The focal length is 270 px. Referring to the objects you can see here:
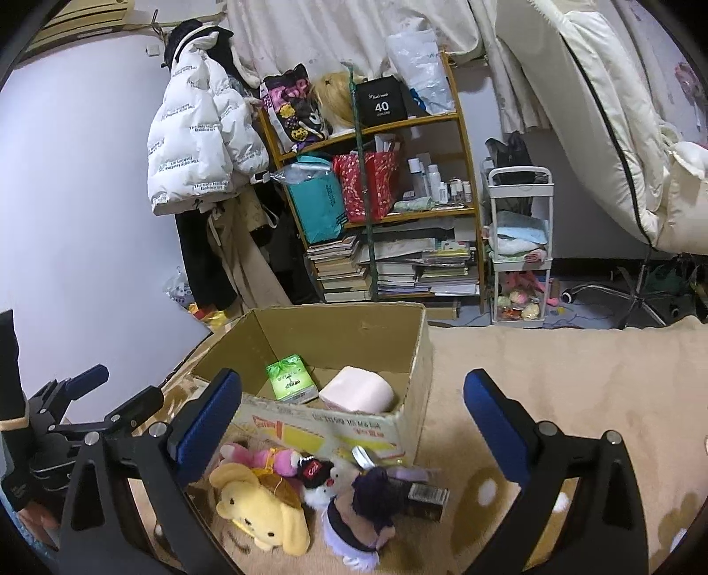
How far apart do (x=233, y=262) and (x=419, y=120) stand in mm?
903

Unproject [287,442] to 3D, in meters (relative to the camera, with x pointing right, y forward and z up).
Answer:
(-0.073, 0.264, -0.165)

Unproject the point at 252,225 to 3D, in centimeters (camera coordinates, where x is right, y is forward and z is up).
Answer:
(-41.5, 105.4, 28.3)

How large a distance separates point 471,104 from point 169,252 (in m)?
1.484

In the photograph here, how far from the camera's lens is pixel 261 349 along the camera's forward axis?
389 mm

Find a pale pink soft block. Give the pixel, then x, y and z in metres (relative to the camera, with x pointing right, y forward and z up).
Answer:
(359, 392), at (0.006, 0.263, -0.099)

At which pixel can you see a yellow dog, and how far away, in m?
[261,509], 0.175 m

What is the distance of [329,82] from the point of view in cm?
75.4

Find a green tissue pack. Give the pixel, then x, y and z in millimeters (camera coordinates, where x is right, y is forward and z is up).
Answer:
(290, 378), at (-81, 337, -111)

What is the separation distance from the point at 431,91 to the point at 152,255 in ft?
4.277

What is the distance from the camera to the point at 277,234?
3.834ft

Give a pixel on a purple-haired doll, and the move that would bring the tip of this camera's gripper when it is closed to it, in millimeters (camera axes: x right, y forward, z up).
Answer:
[367,509], offset (10, 26, -122)

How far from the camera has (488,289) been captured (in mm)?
971

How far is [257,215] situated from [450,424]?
3.451 ft

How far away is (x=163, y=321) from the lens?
1.063 metres

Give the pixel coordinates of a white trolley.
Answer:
(520,266)

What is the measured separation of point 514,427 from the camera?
0.064 metres

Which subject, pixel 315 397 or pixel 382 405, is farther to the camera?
pixel 315 397

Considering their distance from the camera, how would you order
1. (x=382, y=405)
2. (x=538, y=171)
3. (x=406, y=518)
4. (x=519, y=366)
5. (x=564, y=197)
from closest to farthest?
(x=406, y=518) → (x=382, y=405) → (x=519, y=366) → (x=538, y=171) → (x=564, y=197)

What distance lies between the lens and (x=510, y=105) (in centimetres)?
68.3

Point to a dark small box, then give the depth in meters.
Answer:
(425,498), 0.167 meters

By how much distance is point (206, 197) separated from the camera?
82.0 cm

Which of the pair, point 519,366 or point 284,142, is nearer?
point 519,366
